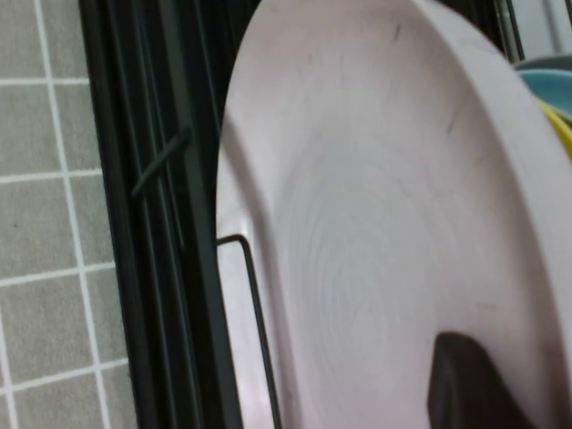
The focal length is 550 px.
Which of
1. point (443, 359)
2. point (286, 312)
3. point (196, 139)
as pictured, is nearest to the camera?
point (443, 359)

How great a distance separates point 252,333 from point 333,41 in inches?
4.98

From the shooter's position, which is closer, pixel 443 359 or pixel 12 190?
pixel 443 359

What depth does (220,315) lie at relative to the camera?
6.62 inches

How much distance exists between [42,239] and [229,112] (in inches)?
4.69

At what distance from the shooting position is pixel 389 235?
0.532 ft

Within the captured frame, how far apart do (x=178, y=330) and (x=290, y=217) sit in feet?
0.256

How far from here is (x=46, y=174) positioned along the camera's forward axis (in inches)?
10.70

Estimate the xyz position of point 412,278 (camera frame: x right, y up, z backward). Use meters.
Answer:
(0.035, -0.018, -0.154)

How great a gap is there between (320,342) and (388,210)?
0.066 meters

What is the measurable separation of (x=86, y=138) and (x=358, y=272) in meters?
0.172

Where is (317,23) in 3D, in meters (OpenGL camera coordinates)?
(0.009, 0.055, -0.160)

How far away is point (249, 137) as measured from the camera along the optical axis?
0.216 metres

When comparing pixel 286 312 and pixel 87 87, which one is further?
pixel 87 87

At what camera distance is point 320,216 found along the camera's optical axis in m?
0.196

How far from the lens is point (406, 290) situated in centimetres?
15.8

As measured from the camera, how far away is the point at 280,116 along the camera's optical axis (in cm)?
20.0

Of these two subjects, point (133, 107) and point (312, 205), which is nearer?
point (312, 205)

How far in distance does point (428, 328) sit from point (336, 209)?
0.054 metres

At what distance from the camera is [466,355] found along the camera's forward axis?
10.2 cm

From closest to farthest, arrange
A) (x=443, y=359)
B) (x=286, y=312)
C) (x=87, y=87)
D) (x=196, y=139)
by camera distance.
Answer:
1. (x=443, y=359)
2. (x=196, y=139)
3. (x=286, y=312)
4. (x=87, y=87)

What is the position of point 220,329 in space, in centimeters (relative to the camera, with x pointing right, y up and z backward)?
(-2.0, -3.5, -16.8)

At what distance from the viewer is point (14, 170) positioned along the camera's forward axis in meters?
0.266
